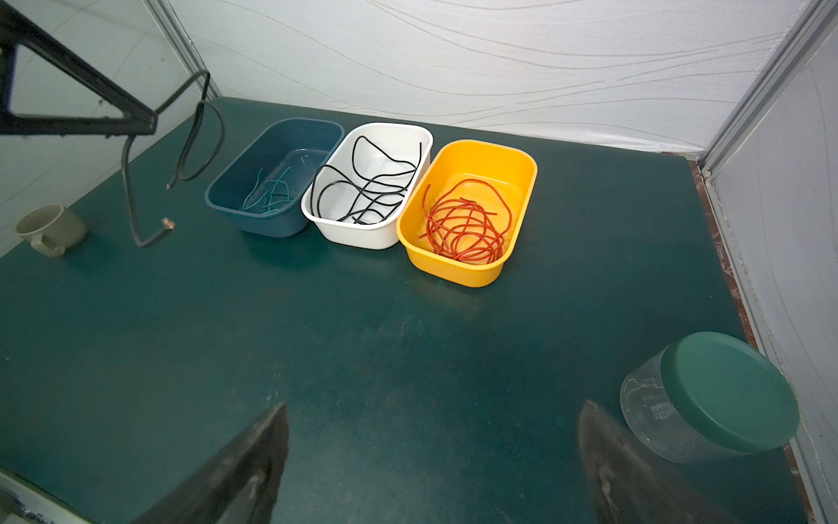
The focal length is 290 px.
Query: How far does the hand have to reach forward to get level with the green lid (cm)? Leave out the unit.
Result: 8.8
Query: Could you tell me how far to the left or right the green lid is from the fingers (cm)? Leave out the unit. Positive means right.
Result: +22.5
